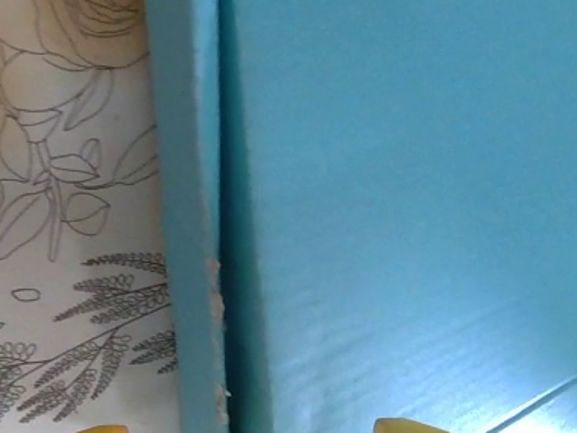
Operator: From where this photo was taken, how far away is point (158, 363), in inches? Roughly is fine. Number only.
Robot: 5
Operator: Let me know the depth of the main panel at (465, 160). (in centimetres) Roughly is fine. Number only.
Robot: 14
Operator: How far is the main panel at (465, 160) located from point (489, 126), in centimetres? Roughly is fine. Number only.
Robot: 1
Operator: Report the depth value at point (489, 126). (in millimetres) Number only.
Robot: 138
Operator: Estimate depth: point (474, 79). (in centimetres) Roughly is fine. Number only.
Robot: 13
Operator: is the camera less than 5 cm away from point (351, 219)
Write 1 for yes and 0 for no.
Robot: 0
